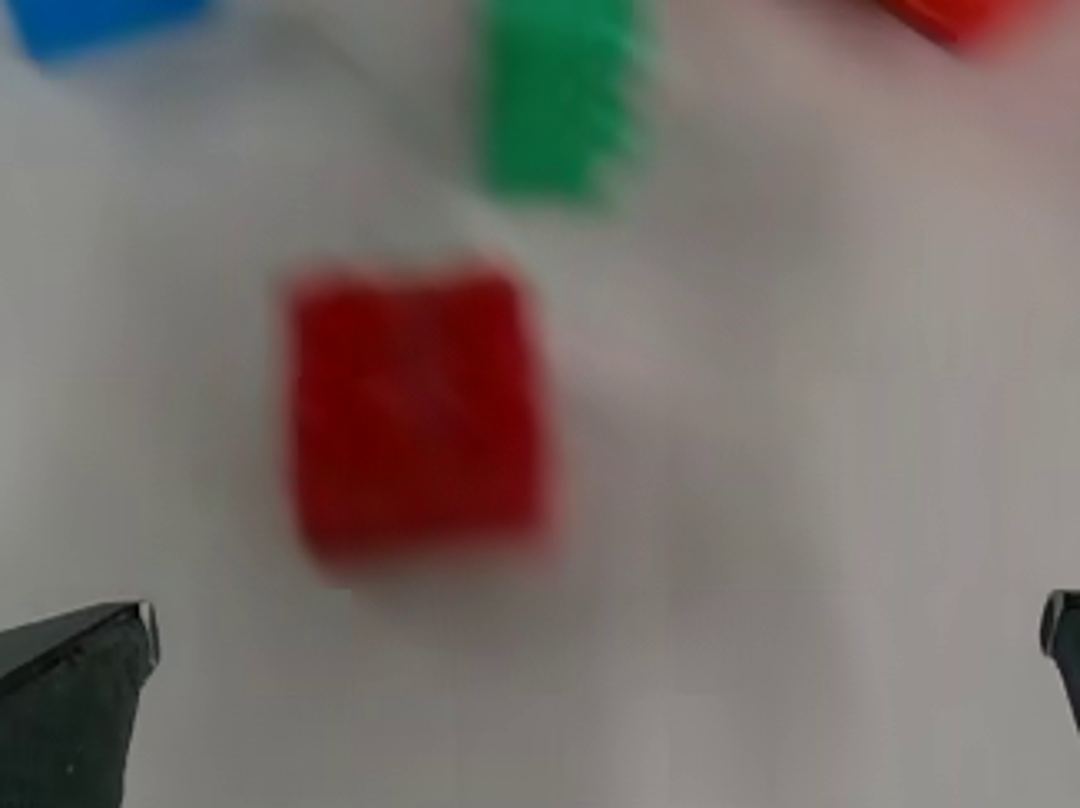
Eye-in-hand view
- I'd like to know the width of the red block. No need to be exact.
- 3 cm
